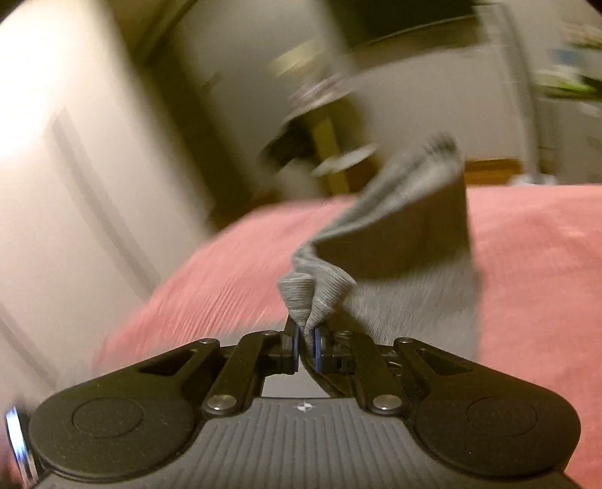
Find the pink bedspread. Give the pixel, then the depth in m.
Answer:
[534,263], 0.256 m

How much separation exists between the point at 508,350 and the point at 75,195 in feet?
5.283

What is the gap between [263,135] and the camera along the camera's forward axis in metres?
2.256

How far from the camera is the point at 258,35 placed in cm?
156.5

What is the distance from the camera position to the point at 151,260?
4.373 feet

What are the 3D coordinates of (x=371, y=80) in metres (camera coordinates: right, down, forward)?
(0.409, -1.106, 1.507)

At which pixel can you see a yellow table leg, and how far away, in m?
(325, 139), 1.679 m

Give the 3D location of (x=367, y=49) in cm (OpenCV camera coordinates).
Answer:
(37.5, -126.9, 136.9)

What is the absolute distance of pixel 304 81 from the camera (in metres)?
1.438

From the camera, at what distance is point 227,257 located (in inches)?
24.66

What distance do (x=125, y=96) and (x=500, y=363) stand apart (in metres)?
1.805

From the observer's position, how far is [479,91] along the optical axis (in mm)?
1202

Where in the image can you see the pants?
(316, 289)

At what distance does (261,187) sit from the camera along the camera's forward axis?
2709 millimetres

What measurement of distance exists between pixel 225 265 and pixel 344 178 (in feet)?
4.176

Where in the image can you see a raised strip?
(414,169)

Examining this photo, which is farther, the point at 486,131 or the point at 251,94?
the point at 251,94

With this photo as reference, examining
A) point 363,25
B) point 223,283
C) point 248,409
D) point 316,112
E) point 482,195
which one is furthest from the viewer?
point 316,112

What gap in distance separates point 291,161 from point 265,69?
797mm

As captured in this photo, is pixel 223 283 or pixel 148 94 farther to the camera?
pixel 148 94

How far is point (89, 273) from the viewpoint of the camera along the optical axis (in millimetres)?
1081
